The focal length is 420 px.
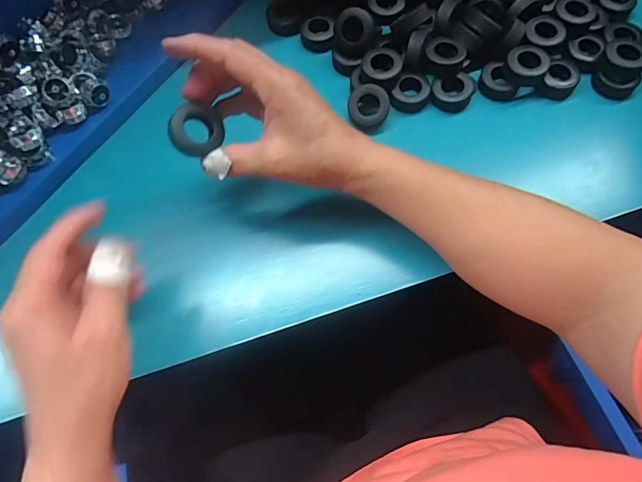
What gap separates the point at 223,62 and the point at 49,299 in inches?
6.98

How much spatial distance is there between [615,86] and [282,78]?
337 millimetres

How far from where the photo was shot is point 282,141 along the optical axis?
11.22 inches

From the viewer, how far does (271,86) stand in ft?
0.900

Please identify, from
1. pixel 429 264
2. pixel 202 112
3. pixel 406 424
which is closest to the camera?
pixel 202 112

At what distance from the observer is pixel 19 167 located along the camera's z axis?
0.362 metres

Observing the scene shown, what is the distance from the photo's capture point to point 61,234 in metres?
0.253

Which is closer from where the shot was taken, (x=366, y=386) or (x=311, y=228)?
(x=311, y=228)

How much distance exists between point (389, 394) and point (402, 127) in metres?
0.325

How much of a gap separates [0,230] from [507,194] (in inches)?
15.97

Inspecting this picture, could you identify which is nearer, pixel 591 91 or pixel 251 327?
pixel 251 327

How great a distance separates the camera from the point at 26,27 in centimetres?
38.1

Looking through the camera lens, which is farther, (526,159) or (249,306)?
(526,159)

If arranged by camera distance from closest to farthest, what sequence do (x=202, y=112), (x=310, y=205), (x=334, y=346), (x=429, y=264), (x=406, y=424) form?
(x=202, y=112)
(x=429, y=264)
(x=310, y=205)
(x=406, y=424)
(x=334, y=346)

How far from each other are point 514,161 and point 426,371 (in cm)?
26.9

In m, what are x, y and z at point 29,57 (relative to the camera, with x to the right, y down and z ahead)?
(-0.266, -0.167, 0.383)

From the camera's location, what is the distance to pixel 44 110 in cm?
37.3

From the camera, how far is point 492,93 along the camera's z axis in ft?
1.323

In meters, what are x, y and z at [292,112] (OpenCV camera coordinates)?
(-0.019, -0.085, 0.278)

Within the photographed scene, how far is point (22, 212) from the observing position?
0.363 m

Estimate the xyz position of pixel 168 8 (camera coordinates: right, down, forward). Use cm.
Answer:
(-16.1, -24.7, 44.1)

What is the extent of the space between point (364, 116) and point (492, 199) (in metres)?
0.150

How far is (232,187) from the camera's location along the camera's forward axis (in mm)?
388
